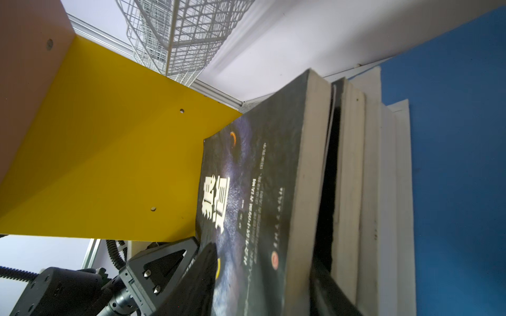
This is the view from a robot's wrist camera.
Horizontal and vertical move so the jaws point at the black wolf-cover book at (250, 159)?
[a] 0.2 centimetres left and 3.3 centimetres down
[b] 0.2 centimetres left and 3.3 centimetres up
[b]
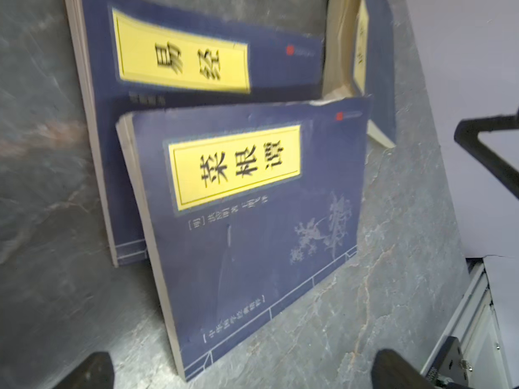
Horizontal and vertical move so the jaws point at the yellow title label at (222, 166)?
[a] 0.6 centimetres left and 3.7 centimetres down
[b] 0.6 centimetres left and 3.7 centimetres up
[b]
